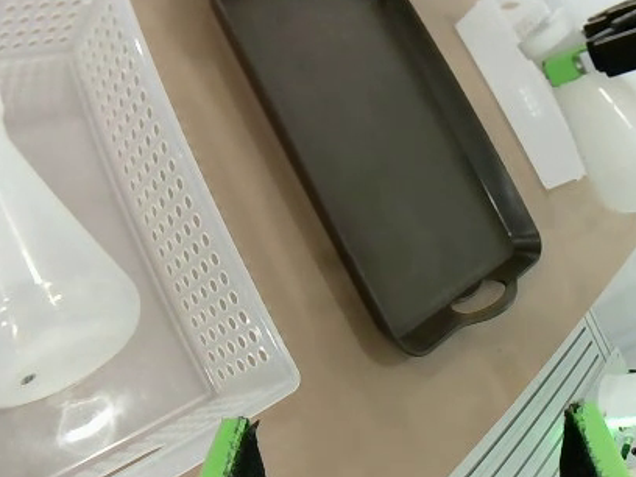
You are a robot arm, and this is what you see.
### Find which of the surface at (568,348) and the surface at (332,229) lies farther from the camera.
The surface at (568,348)

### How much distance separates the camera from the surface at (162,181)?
12.9 in

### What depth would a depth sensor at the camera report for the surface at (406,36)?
24.7 in

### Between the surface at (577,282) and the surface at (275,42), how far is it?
19.4 in

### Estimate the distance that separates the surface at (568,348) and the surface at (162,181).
30.8 in

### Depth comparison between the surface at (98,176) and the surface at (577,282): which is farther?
The surface at (577,282)

